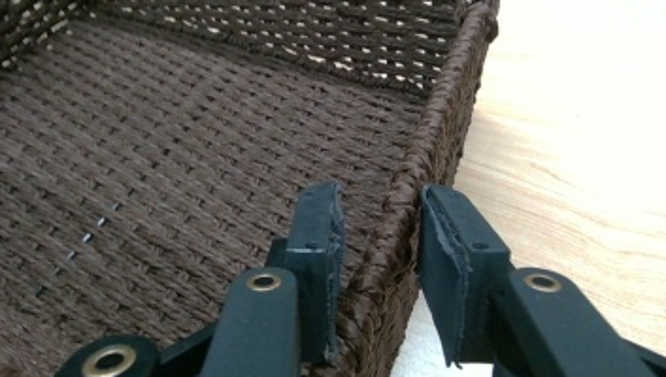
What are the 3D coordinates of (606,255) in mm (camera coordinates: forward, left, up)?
(217, -148, -36)

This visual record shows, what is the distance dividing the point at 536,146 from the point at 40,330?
30.4cm

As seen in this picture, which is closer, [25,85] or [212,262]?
[212,262]

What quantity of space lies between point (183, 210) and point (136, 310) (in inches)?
2.37

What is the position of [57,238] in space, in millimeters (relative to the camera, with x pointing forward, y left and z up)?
(240, 159, -29)

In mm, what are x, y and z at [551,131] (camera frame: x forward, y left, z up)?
(274, -149, 39)

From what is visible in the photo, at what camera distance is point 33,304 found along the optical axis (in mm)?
218

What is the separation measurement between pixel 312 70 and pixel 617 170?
21.5 centimetres

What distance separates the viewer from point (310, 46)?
0.297 metres

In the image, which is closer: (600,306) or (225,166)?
(600,306)

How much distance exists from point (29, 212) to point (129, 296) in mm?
98

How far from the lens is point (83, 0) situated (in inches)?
14.50

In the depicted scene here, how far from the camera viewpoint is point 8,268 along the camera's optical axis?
0.232m

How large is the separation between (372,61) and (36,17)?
11.01 inches

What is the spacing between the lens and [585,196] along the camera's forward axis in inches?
9.44

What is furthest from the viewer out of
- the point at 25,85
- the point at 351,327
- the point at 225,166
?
the point at 25,85

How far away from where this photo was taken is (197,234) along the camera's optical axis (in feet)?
0.758

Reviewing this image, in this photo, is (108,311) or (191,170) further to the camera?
(191,170)

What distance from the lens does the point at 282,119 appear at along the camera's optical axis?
10.93 inches

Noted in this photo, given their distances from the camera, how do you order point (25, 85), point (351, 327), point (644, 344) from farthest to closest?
point (25, 85)
point (644, 344)
point (351, 327)

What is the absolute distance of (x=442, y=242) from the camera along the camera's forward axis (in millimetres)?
85

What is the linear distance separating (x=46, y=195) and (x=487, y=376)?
0.274m

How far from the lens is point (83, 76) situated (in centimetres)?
32.5
